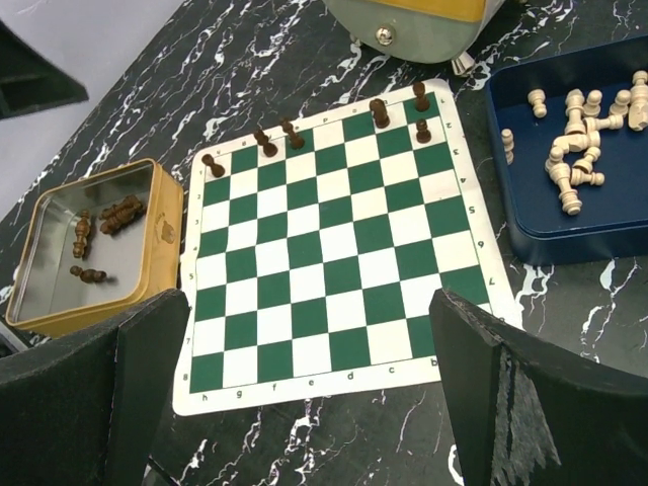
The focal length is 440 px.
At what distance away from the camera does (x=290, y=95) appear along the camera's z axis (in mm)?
580

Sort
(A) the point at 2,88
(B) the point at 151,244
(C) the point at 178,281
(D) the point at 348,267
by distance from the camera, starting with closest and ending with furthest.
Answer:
1. (A) the point at 2,88
2. (D) the point at 348,267
3. (B) the point at 151,244
4. (C) the point at 178,281

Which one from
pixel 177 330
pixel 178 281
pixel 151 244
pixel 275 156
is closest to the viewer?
pixel 177 330

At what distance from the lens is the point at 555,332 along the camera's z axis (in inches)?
13.80

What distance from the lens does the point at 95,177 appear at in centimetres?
54.9

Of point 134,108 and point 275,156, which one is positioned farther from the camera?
point 134,108

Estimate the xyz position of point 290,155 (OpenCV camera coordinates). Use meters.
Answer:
(-0.041, -0.105, 0.530)

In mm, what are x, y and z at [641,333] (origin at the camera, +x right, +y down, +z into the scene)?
(244, 70, 330)

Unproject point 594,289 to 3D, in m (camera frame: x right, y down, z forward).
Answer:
(0.223, 0.038, 0.356)

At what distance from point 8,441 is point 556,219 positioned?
1.362 feet

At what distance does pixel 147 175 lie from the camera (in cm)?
55.2

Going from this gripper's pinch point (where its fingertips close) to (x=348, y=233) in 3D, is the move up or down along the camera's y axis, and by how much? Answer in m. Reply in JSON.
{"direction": "up", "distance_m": 0.029}

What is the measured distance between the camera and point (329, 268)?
0.443 metres

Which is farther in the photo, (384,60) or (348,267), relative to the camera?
(384,60)

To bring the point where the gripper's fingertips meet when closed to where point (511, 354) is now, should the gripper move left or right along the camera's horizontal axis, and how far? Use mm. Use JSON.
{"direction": "right", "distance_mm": 44}

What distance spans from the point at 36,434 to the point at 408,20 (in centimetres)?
47.9

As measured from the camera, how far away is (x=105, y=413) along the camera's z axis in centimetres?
9.4

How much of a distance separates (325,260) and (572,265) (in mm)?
225

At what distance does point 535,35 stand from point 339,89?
23.2cm

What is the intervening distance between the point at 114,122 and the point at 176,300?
2.114 feet

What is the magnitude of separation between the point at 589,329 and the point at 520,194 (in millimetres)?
135

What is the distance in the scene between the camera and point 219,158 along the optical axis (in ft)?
1.861

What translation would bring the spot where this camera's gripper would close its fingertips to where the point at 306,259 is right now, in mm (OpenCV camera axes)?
(-12, -2, 307)

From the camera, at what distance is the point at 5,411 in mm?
64

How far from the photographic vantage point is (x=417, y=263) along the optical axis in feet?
1.359

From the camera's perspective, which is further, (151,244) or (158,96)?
(158,96)

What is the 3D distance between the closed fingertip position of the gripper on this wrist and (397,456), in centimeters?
25.9
